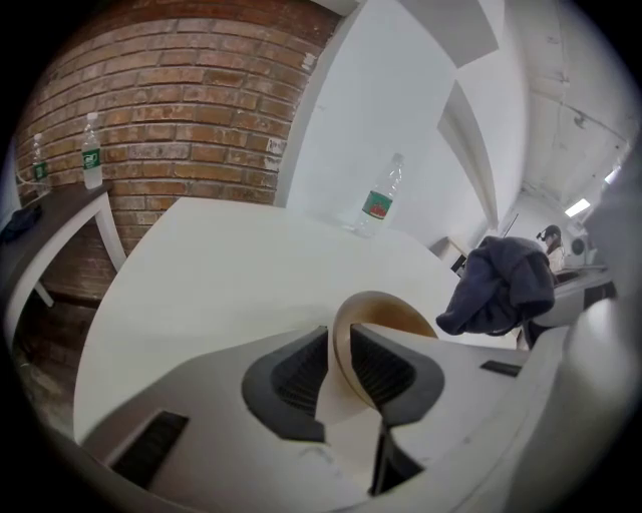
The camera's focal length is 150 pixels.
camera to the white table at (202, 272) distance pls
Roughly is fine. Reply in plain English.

The distance from the camera to the white table at (202, 272) is 0.15m.

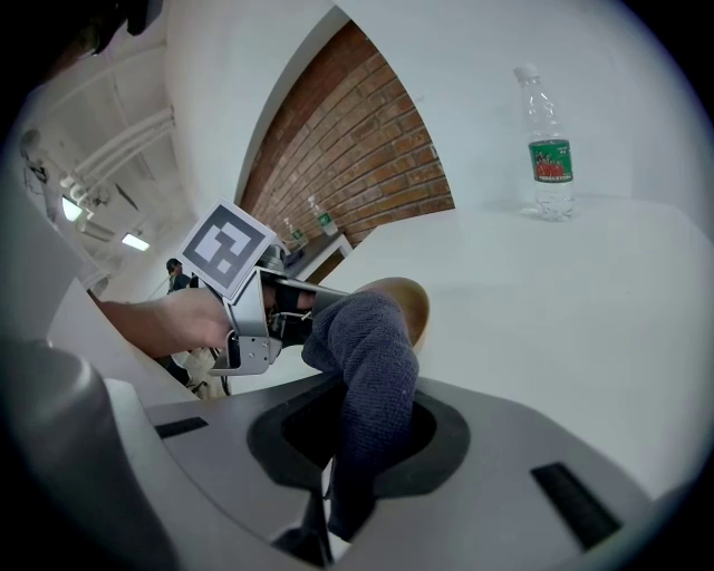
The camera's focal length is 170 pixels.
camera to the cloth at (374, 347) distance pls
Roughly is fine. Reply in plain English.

The distance from the camera to the cloth at (374, 347) is 0.08m.

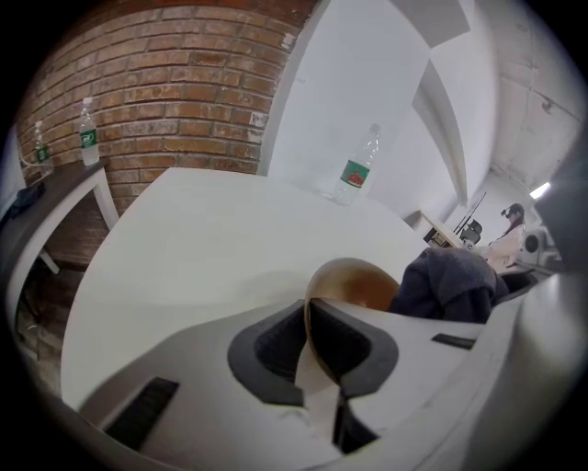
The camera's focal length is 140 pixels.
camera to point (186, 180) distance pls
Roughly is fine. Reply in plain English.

The distance from the camera to point (186, 180) is 0.22m.

